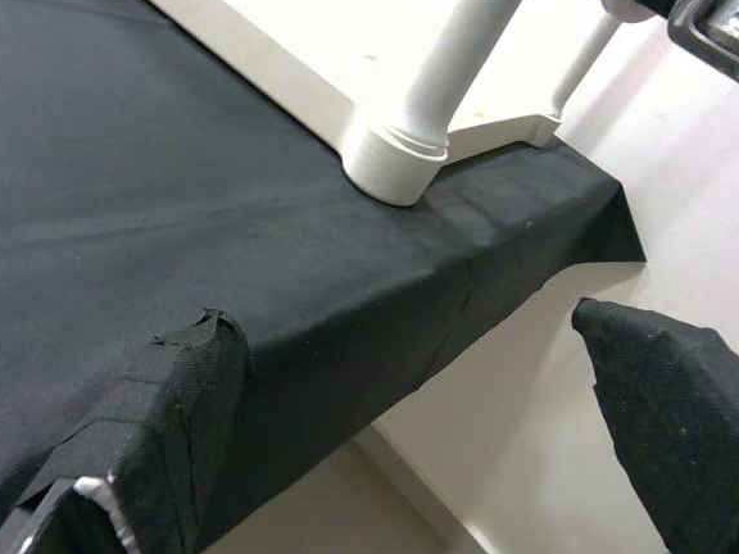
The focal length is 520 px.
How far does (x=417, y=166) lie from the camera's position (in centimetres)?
28.8

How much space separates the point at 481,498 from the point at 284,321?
2.809 feet

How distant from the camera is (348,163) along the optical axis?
0.962 feet

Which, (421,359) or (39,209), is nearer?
(39,209)

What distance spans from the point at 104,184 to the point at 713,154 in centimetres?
62.1

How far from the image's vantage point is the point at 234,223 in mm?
215

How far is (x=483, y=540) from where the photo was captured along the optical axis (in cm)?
93.6

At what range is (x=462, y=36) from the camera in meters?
0.260

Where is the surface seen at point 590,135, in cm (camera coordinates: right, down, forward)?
(27.3, -17.5, 63.9)

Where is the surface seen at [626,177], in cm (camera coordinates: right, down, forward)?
(31.2, -12.1, 62.9)

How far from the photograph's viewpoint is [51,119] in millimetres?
219

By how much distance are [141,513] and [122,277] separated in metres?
0.121

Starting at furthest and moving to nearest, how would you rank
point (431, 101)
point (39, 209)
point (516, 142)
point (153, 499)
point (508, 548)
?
1. point (508, 548)
2. point (516, 142)
3. point (431, 101)
4. point (39, 209)
5. point (153, 499)

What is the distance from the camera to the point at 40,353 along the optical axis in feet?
0.451

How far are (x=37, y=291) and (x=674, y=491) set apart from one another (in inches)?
6.39

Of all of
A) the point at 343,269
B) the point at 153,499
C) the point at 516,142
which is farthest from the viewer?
the point at 516,142

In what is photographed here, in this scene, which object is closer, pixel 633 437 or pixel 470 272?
pixel 633 437

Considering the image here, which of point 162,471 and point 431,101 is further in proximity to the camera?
point 431,101

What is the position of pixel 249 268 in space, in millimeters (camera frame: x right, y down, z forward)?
(-45, -3, 198)

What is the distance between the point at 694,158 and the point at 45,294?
0.650 m

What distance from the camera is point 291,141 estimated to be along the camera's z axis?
0.296 meters

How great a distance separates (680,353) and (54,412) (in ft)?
0.442

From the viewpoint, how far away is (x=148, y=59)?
301 millimetres
